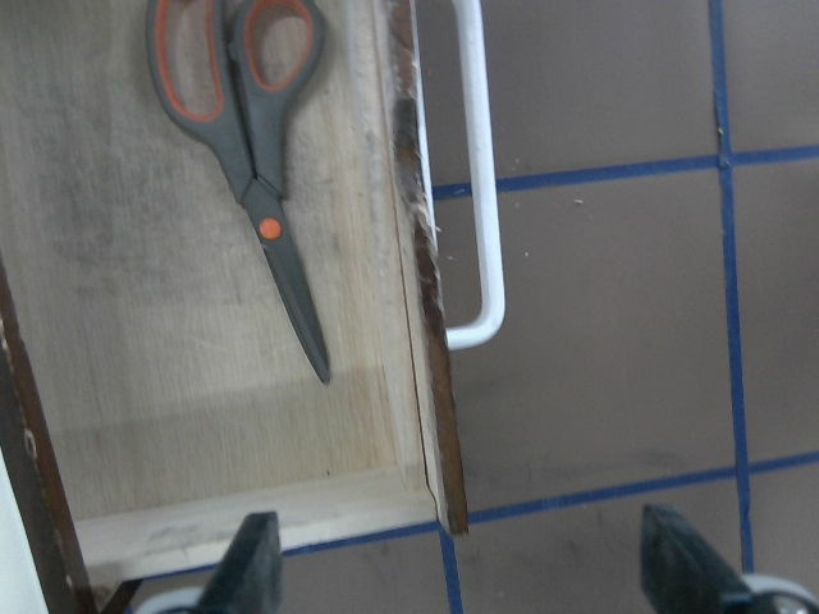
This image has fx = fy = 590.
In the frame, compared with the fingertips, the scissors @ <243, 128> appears higher.
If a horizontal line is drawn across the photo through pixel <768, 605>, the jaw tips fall above it.
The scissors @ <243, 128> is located 200 mm from the end effector's fingertips.
